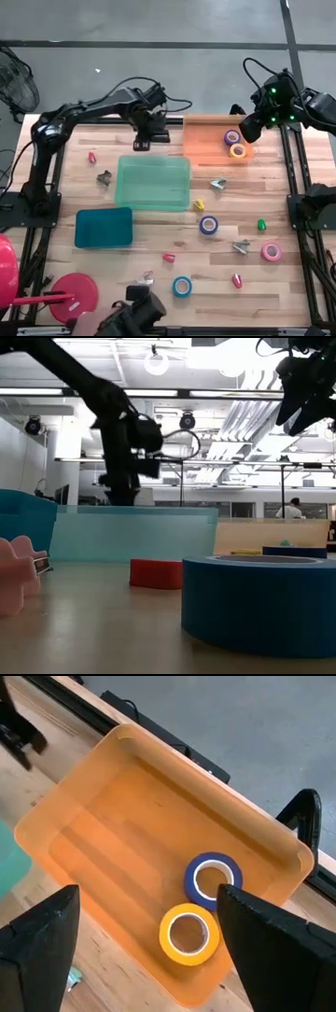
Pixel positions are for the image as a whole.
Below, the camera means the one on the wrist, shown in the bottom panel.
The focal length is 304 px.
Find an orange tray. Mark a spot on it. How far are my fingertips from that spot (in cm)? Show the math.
Where the fingertips would meet: at (153, 896), depth ≈ 10.9 cm
Orange tray: at (128, 816), depth ≈ 38.5 cm
Forward = object depth − fingertip depth = 38.5 − 10.9 = 27.6 cm
Right of the fingertips ≈ -0.5 cm
Down from the fingertips ≈ -5.4 cm
Distance = √(forward² + right² + down²) = √(27.6² + (-0.5)² + (-5.4)²) = 28.1 cm
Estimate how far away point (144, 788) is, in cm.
39.2
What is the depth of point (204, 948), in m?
0.30
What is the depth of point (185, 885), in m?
0.33
